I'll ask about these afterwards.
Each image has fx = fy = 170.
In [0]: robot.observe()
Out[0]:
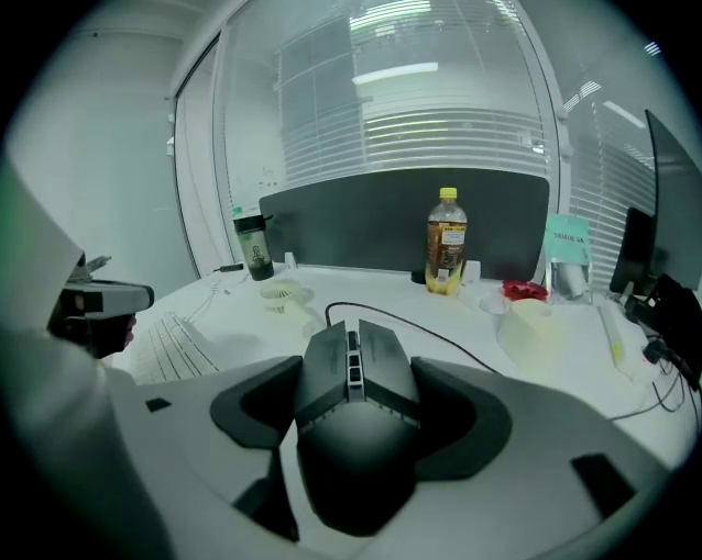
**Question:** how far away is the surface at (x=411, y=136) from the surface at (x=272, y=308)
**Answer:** 50.5 cm

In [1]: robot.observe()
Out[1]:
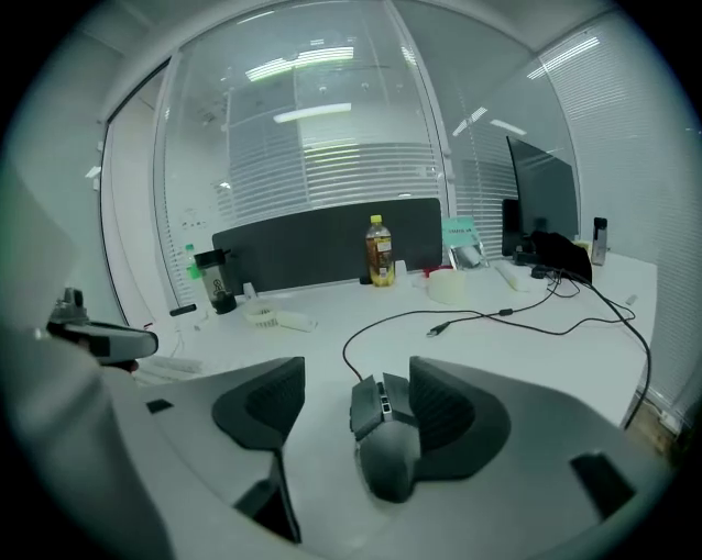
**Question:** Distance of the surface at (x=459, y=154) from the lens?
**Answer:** 47.0 cm

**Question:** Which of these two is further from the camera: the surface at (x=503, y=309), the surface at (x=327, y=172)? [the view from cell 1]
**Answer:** the surface at (x=327, y=172)

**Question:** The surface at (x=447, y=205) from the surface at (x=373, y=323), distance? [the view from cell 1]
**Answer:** 51.3 cm

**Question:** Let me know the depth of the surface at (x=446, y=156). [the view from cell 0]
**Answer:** 30.5 cm

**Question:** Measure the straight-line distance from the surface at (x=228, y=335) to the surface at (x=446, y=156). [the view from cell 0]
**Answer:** 59.7 cm

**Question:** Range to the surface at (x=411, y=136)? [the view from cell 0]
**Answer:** 31.8 cm

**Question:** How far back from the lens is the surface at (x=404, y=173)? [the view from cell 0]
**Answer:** 30.9 cm

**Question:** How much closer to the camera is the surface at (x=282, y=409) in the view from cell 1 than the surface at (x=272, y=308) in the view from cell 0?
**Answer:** 24.3 cm

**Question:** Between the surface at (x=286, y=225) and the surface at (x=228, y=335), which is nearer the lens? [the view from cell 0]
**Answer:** the surface at (x=228, y=335)

